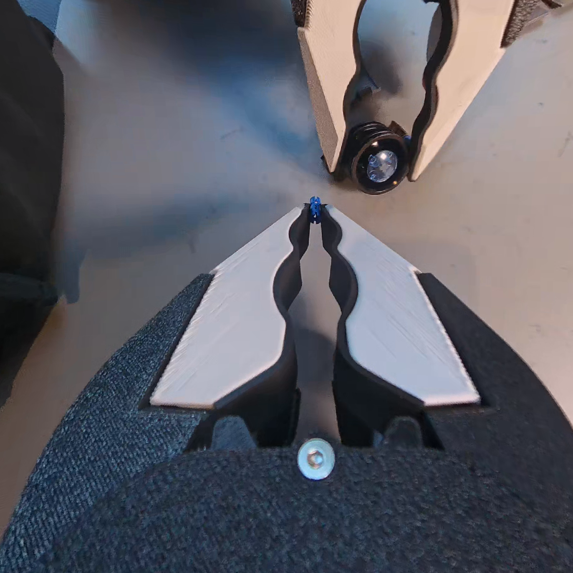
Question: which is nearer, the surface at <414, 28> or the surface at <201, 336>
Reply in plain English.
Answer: Pretty sure it's the surface at <201, 336>.

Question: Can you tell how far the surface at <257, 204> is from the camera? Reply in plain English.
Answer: 18.4 centimetres or so.

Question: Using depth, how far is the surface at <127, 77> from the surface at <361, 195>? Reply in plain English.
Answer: Straight line: 18.2 centimetres.

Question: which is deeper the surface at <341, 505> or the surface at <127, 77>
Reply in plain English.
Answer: The surface at <127, 77> is further away.

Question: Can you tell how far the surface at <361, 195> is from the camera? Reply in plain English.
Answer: The camera is 17.2 centimetres from the surface at <361, 195>.

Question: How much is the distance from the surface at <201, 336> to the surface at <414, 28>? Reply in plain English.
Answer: ~22.5 centimetres

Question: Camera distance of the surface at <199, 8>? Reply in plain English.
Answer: The camera is 22.3 centimetres from the surface at <199, 8>.

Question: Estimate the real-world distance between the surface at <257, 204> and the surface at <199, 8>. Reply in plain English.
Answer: Estimated: 16.5 centimetres.

